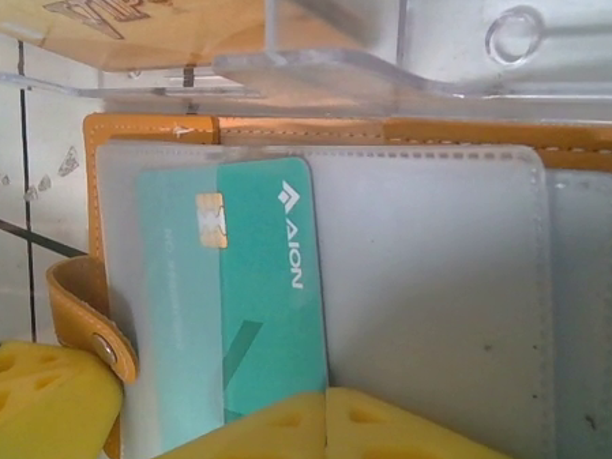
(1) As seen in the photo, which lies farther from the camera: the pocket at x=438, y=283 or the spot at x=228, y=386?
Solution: The spot at x=228, y=386.
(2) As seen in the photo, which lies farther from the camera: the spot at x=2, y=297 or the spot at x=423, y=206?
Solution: The spot at x=2, y=297.
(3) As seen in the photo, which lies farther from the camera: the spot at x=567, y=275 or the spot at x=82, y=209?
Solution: The spot at x=82, y=209.
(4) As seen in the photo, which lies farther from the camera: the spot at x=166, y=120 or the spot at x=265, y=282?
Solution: The spot at x=166, y=120.
